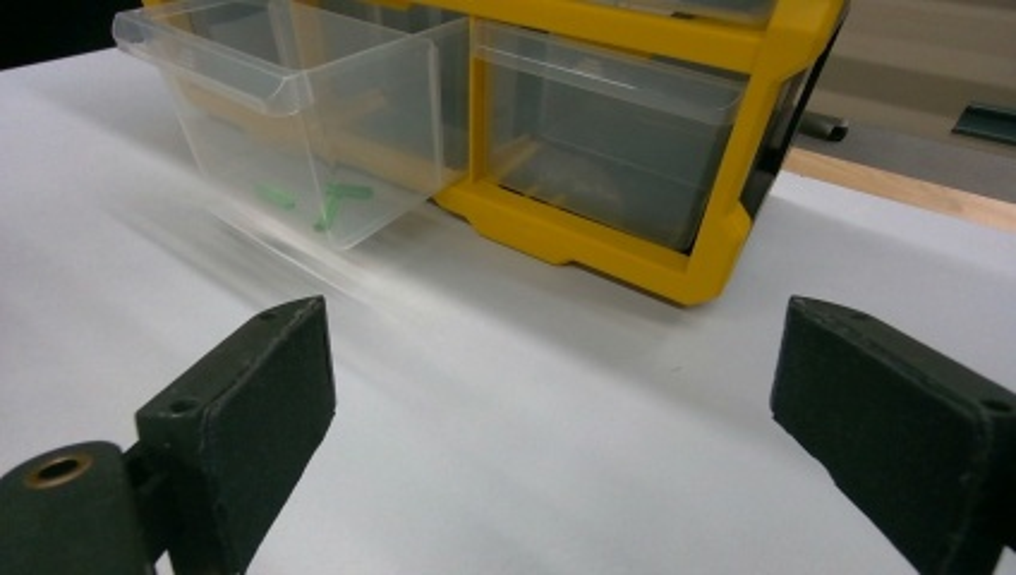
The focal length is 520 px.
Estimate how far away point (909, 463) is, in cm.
7.0
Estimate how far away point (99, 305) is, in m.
0.232
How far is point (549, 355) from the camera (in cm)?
21.9
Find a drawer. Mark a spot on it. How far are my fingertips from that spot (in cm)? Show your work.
Where the fingertips would meet: at (548, 317), depth ≈ 11.2 cm
Drawer: at (298, 109), depth ≈ 17.7 cm
Ahead = object depth − fingertip depth = 17.7 − 11.2 = 6.5 cm
Right of the fingertips ≈ -8.0 cm
Down from the fingertips ≈ -6.7 cm
Straight-line distance = √(ahead² + right² + down²) = √(6.5² + (-8.0)² + (-6.7)²) = 12.3 cm
